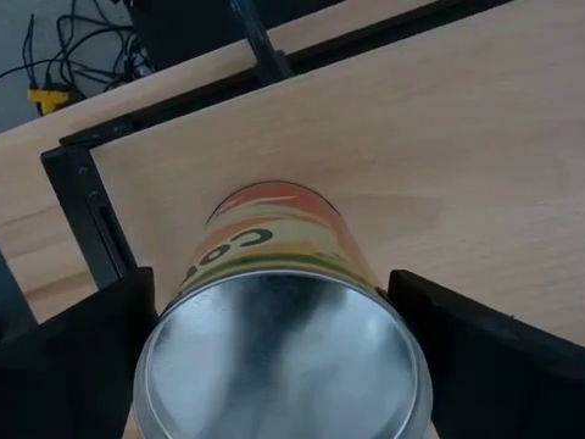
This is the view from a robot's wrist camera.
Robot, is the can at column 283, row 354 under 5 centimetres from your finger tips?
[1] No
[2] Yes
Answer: 2
